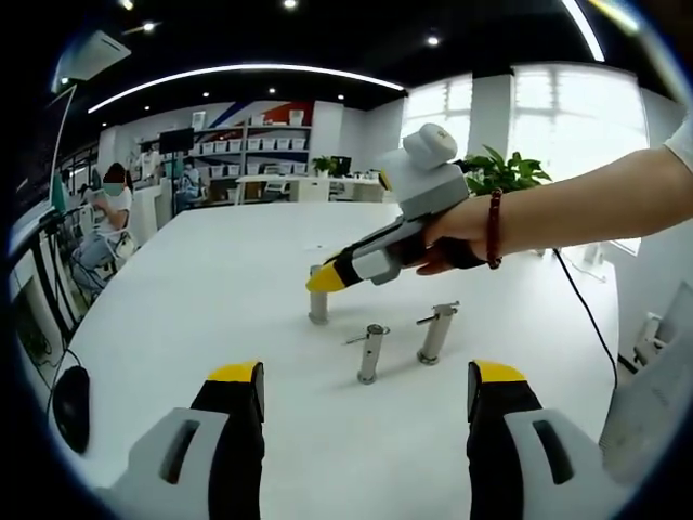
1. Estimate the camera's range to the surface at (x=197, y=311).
approximately 248 mm
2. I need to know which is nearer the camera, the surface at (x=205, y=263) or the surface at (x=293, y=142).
the surface at (x=205, y=263)
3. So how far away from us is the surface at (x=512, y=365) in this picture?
approximately 214 mm
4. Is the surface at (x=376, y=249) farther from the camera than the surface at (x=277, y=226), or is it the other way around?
the surface at (x=277, y=226)
